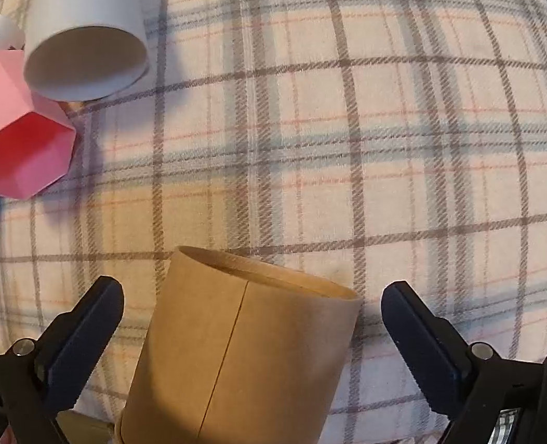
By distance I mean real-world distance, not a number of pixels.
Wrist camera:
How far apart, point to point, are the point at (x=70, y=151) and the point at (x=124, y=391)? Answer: Somewhere around 157 millimetres.
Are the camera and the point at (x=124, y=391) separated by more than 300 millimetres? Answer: Nope
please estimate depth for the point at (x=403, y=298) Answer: Roughly 97 millimetres from the viewpoint.
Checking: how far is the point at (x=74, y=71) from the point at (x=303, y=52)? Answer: The distance is about 128 millimetres.
